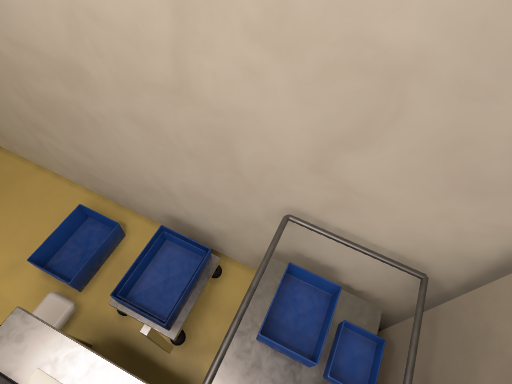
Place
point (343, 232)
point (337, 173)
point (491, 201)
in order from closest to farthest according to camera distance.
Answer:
point (491, 201)
point (337, 173)
point (343, 232)

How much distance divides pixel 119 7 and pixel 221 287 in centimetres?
182.1

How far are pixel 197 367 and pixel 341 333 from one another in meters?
1.004

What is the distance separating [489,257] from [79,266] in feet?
8.034

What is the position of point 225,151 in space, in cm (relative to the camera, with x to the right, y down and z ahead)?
(-13.6, -18.0, 140.5)

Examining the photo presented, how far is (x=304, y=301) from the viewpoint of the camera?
5.669 feet

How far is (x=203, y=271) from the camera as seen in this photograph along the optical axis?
2.086 metres

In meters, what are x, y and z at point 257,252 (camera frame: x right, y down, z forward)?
(0.010, 0.406, 2.118)

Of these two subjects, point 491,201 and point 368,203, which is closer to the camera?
point 491,201

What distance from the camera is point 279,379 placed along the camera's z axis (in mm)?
1524

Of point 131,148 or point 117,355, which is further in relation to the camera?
point 117,355

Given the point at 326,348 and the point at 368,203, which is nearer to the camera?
the point at 368,203

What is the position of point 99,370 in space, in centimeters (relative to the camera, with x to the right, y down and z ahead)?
(-62.9, 71.8, 126.8)

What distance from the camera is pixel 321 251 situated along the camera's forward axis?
1.719 m

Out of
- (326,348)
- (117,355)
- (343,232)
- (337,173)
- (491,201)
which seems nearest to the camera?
(491,201)

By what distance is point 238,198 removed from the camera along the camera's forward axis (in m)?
1.675

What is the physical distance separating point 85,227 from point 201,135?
161.9 centimetres

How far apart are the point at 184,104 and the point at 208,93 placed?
0.157 m

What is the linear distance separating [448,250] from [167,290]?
5.204ft

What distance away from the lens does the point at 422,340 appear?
1.414m

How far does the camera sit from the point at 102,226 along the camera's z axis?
2.480m

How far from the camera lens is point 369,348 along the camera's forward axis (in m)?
1.622

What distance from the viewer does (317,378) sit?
60.56 inches
